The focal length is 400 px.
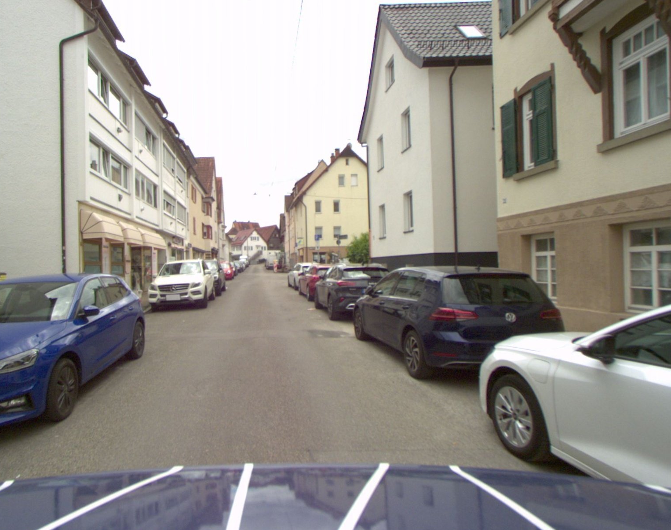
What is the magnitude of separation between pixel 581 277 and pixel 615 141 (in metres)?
2.25

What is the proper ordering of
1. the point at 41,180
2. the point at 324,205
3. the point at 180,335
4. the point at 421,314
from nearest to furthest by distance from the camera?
the point at 421,314, the point at 180,335, the point at 41,180, the point at 324,205

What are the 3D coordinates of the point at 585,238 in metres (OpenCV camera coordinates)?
(4.10, -0.45, 8.01)

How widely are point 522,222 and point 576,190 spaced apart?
1.46 m

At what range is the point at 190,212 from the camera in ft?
105

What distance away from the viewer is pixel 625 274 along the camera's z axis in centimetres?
756

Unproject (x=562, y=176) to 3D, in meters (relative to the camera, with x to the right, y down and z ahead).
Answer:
(3.98, -1.64, 8.49)

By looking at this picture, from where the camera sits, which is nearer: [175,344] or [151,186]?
[175,344]

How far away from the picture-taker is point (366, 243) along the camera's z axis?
22.4 m

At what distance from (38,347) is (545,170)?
914 centimetres

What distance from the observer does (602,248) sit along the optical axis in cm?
768

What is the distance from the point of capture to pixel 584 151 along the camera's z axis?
7956 mm

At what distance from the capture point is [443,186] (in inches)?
529

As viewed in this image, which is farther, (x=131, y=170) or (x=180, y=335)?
(x=131, y=170)

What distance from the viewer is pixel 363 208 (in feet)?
156

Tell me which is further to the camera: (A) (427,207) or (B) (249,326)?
(A) (427,207)

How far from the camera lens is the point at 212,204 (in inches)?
1932

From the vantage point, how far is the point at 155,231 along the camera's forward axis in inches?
799

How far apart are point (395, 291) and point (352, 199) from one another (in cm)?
4165

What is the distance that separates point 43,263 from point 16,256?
2.83ft

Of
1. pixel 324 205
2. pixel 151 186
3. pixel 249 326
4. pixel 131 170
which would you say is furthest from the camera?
pixel 324 205

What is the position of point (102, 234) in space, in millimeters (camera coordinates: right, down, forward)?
(-7430, -987, 11384)

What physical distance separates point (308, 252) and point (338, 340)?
1503 inches
